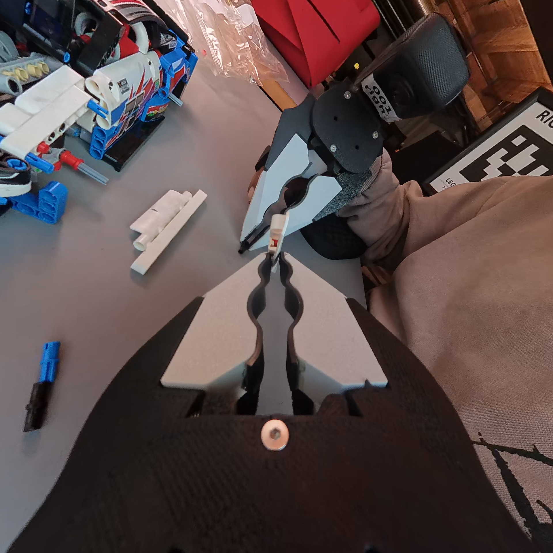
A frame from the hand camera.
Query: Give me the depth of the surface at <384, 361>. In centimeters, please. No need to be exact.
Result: 7
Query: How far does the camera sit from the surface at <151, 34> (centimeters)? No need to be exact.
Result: 17
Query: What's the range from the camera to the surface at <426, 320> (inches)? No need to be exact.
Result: 10
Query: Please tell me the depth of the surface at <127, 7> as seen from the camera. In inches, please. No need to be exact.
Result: 6
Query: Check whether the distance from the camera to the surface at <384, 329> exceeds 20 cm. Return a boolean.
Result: False
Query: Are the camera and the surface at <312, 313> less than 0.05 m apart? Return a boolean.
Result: False
